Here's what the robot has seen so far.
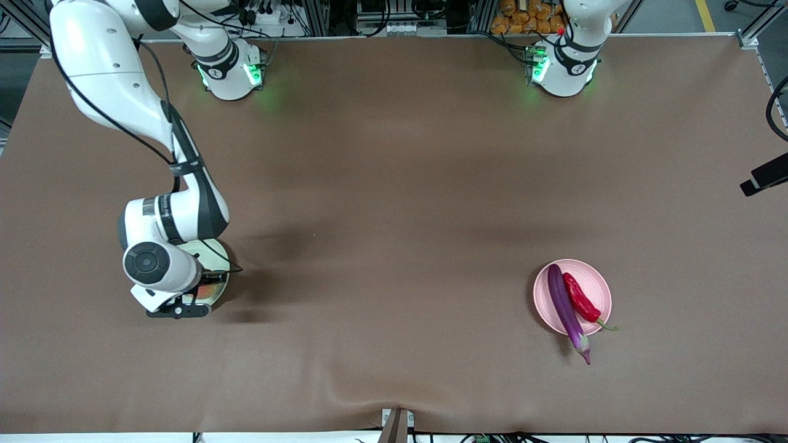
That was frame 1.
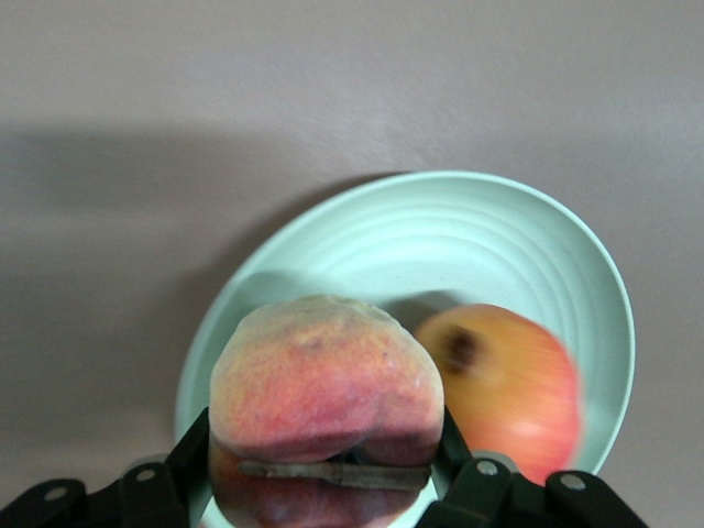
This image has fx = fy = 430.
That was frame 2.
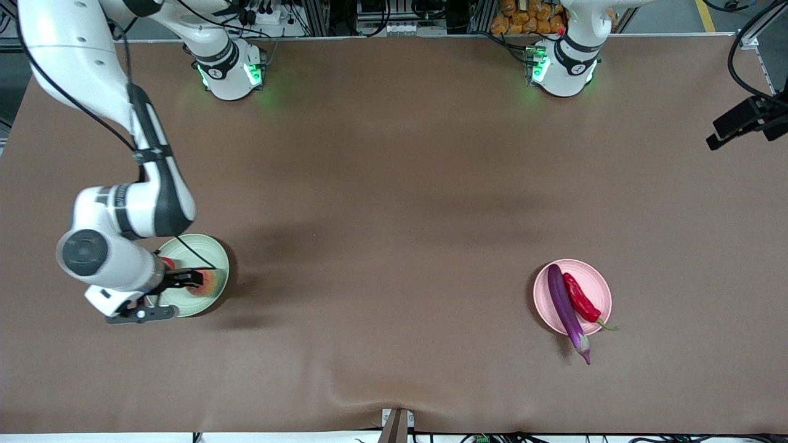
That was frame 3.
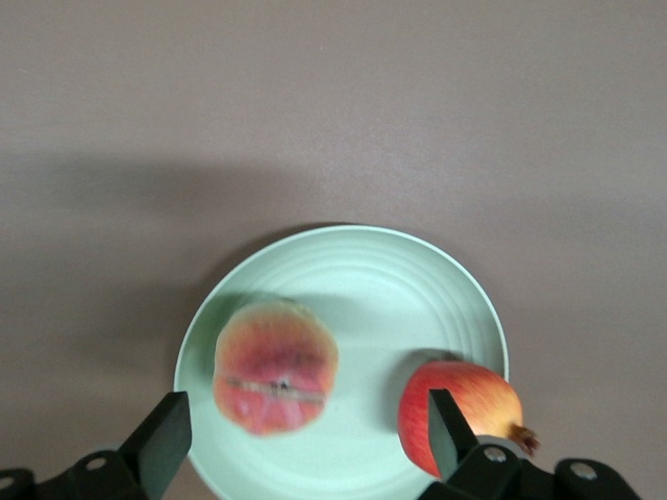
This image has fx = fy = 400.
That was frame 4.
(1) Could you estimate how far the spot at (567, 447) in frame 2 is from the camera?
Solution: Approximately 17.1 centimeters.
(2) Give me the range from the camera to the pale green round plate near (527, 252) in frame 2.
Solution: It's 21.1 centimeters away.
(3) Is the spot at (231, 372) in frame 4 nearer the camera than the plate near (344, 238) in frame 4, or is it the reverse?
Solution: The spot at (231, 372) in frame 4 is closest.
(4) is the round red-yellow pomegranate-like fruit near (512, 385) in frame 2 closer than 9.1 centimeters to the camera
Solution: no
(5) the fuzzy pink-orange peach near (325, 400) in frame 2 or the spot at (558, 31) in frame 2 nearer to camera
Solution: The fuzzy pink-orange peach near (325, 400) in frame 2 is the nearer one.
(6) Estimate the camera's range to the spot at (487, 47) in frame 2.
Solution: The camera is 19.2 centimeters from the spot at (487, 47) in frame 2.
